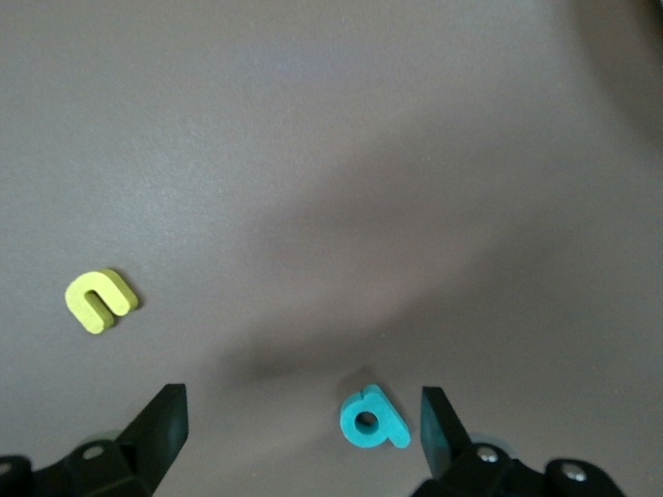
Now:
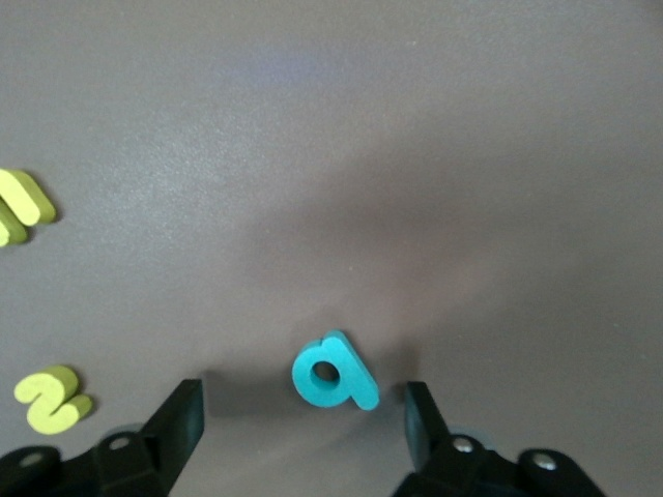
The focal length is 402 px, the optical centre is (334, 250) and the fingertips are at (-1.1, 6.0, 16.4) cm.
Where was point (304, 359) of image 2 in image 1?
[348, 412]
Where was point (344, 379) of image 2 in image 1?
[381, 423]
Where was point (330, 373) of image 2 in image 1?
[370, 419]
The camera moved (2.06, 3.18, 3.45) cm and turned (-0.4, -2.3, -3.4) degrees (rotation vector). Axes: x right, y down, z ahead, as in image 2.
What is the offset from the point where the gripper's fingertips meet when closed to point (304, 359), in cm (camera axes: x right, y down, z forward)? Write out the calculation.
In image 1: (348, 412)
Lens distortion: small
Corrected for the turn = (348, 412) rotated by (0.4, 2.3, 3.4) degrees = (355, 410)
Shift in x = 355 - 304 = 51 px
Pixels from centre = 355 - 334 = 21 px
Depth = (focal length * move right - pixels from centre * move ahead) / shift = (402 * 2.06 - 21 * 3.45) / 51 = (828.12 - 72.45) / 51 = 755.67 / 51 = 14.8 cm
Right of the camera = (x - centre x) * depth / focal length = (304 - 334) * 14.8 / 402 = -1.1 cm
Down from the camera = (y - centre y) * depth / focal length = (359 - 250) * 14.8 / 402 = 4.0 cm
From the fingertips = (right, down, depth) - fingertips = (-1.1, 4.0, 14.8) - (-1.1, 6.0, 16.4) = (0.0, -2.0, -1.6) cm
Would the fingertips close on that exact spot? no
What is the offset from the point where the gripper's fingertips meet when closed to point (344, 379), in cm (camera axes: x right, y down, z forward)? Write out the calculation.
In image 1: (381, 423)
Lens distortion: small
Corrected for the turn = (381, 423) rotated by (0.4, 2.3, 3.4) degrees = (387, 424)
Shift in y = 424 - 379 = 45 px
Pixels from centre = 424 - 250 = 174 px
Depth = (focal length * move down - pixels from centre * move ahead) / shift = (402 * 3.18 - 174 * 3.45) / 45 = (1278.36 - 600.3) / 45 = 678.06 / 45 = 15.1 cm
Right of the camera = (x - centre x) * depth / focal length = (344 - 334) * 15.1 / 402 = 0.4 cm
Down from the camera = (y - centre y) * depth / focal length = (379 - 250) * 15.1 / 402 = 4.8 cm
From the fingertips = (right, down, depth) - fingertips = (0.4, 4.8, 15.1) - (-1.1, 6.0, 16.4) = (1.5, -1.2, -1.3) cm
Would the fingertips close on that exact spot? maybe
